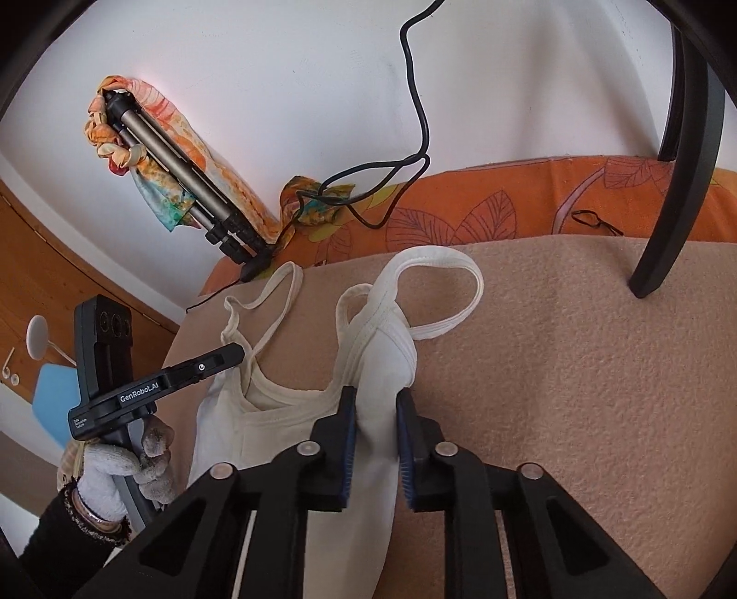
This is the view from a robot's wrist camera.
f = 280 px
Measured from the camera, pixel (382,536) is 4 inches away.
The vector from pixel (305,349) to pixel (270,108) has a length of 8 inches.
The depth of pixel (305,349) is 8 inches.
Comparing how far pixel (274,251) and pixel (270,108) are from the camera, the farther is pixel (274,251).
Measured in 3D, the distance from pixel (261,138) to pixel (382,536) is 13 inches.
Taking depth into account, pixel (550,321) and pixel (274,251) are 11 inches apart.
